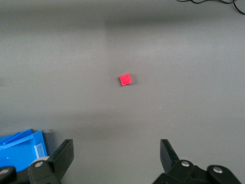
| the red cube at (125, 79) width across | 4.3 centimetres |
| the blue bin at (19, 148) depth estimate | 58.5 centimetres |
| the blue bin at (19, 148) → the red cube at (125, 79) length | 50.4 centimetres |
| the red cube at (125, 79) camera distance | 57.8 centimetres |
